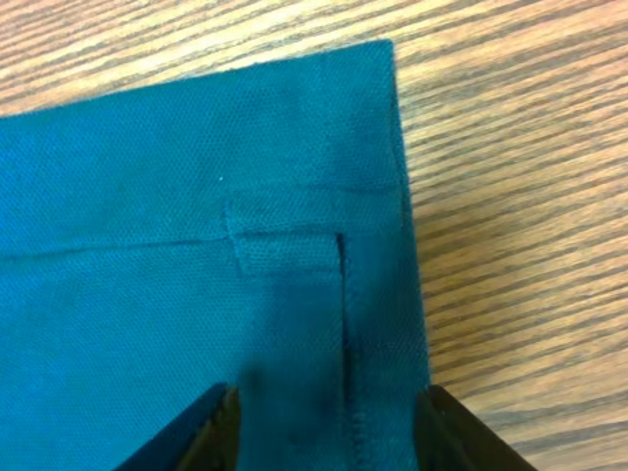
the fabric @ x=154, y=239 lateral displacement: left: 4.3 centimetres
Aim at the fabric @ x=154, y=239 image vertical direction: up
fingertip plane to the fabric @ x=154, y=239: 2.9 centimetres
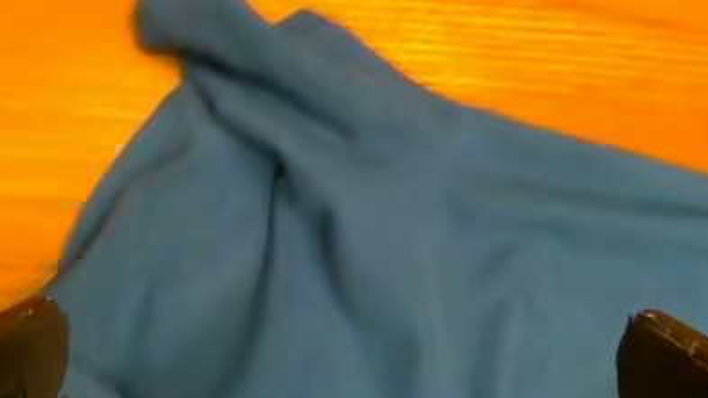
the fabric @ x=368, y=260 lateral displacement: right: 1.1 centimetres
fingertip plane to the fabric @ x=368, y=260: 17.2 centimetres
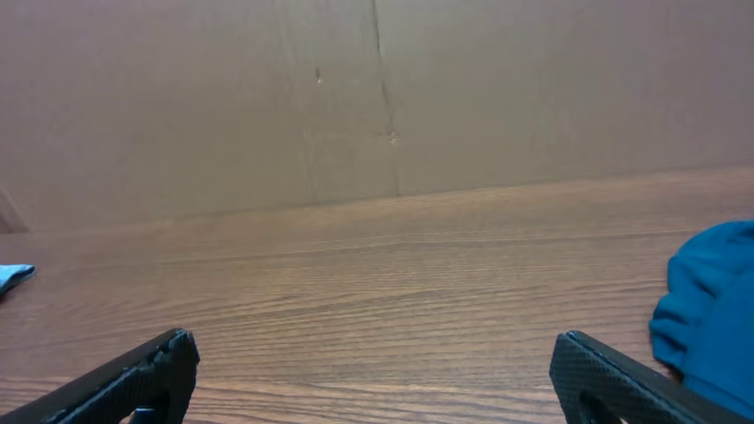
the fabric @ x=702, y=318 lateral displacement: right: 25.4 centimetres
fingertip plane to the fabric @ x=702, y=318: 16.3 centimetres
